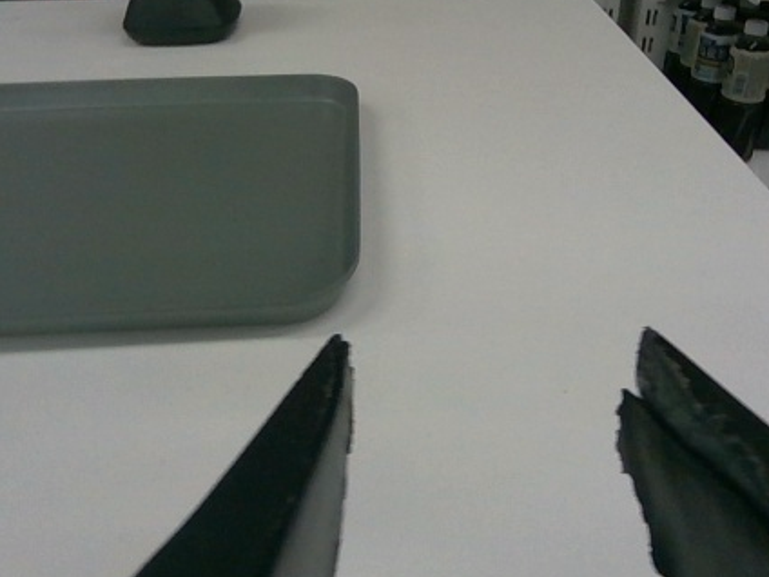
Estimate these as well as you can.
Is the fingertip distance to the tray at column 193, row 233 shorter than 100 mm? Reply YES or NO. NO
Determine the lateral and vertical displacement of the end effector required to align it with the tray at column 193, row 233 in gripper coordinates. left by 128 mm, down by 138 mm
